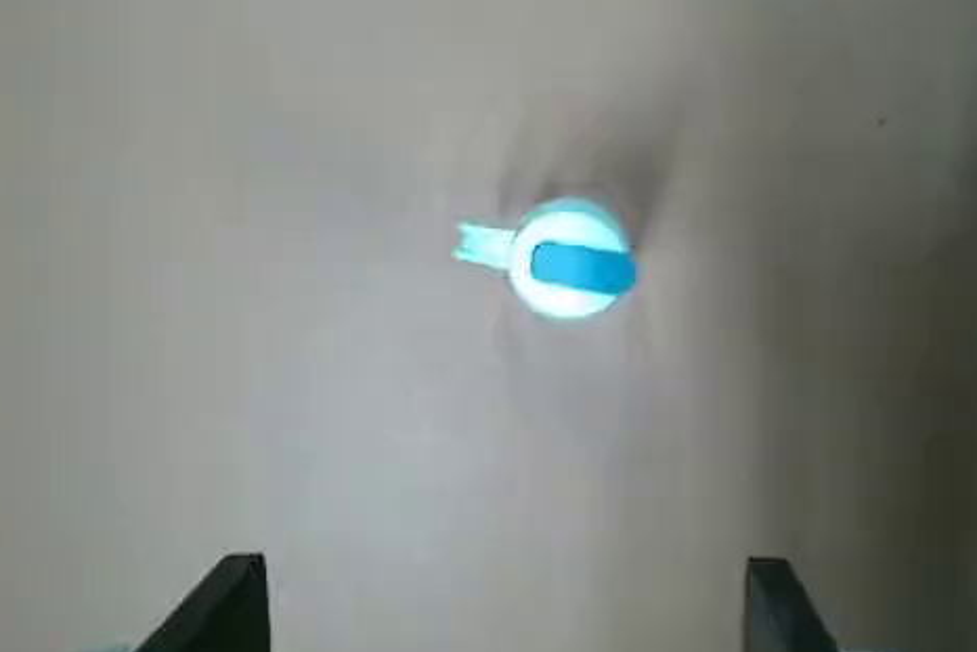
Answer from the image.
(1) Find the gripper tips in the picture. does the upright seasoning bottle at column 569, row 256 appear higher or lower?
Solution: higher
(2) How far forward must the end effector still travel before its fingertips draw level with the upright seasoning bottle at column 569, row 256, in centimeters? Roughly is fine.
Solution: ~26 centimeters
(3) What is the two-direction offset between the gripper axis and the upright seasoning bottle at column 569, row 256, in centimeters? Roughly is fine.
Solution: right by 1 centimeter, then up by 4 centimeters
